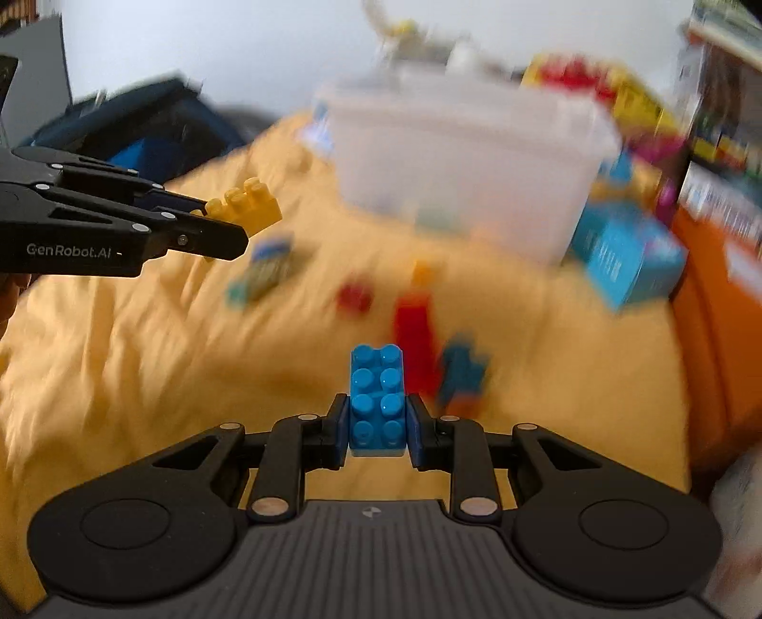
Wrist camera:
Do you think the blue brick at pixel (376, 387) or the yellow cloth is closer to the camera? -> The blue brick.
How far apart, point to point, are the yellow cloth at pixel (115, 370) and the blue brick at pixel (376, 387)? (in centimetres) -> 21.2 cm.
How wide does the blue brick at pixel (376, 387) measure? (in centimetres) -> 2.1 cm.
